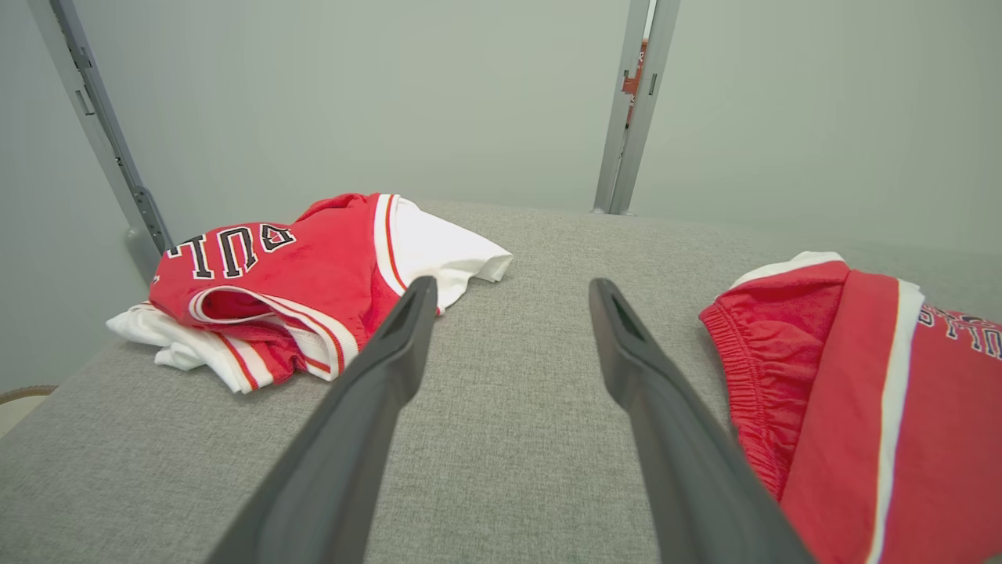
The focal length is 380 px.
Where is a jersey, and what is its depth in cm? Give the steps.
Position in the image: (252, 308)
Edge pixels: (136, 341), (495, 244)
Size in the image = sqrt((495 - 136)**2 + (341 - 244)**2) = 372 px
Real size ~ 25.7 cm
Depth = focal length * real size / size in the image = 380 * 25.7 / 372 = 26.3 cm
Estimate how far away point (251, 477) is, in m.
0.186
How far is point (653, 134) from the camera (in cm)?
70.8
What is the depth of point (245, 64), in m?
0.671
